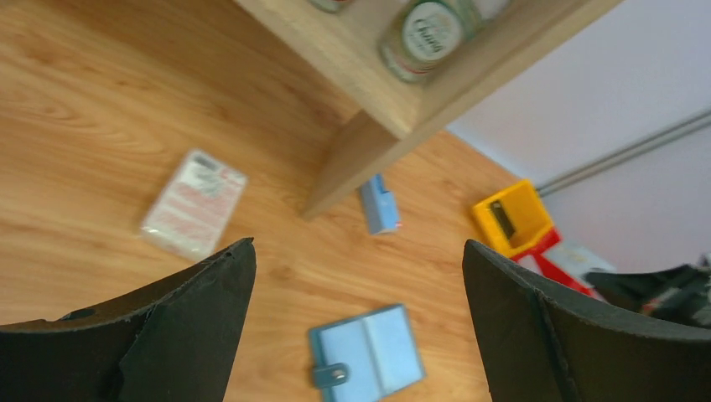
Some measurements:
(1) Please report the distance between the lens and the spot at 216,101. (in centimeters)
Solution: 47.3 cm.
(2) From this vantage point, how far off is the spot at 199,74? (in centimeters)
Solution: 47.4 cm.
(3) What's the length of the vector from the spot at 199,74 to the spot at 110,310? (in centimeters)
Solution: 47.0 cm.
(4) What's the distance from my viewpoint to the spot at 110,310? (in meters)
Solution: 0.076 m.
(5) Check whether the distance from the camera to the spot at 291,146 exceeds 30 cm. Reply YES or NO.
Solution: YES.
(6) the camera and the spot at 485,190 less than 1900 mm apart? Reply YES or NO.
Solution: YES.
